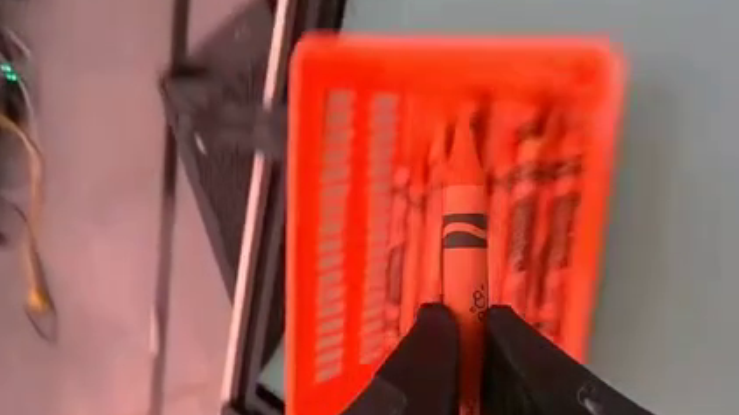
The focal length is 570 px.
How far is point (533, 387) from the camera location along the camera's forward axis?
6.9 centimetres

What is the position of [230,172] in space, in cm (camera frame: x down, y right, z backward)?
(-1.9, -7.7, -32.6)

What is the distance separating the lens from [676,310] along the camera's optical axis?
178 mm

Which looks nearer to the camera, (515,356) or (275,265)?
(515,356)

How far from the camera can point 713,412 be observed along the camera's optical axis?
0.17 metres

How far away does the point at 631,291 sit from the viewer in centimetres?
18.9

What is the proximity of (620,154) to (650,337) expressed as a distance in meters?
0.06

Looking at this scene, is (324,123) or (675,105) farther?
(324,123)

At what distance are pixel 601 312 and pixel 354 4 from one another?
0.17m

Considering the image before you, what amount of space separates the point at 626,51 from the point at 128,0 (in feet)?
5.33

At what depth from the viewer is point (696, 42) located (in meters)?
0.17

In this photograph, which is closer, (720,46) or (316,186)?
(720,46)

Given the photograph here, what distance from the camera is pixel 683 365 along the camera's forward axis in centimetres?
17.6

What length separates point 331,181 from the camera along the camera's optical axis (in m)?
0.22

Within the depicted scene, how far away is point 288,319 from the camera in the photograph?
217 mm

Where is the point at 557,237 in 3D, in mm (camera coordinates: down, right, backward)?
(10, 64, -189)

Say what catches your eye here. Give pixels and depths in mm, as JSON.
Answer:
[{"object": "orange crayon", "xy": [464, 258], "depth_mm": 94}]

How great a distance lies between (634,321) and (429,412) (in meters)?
0.15
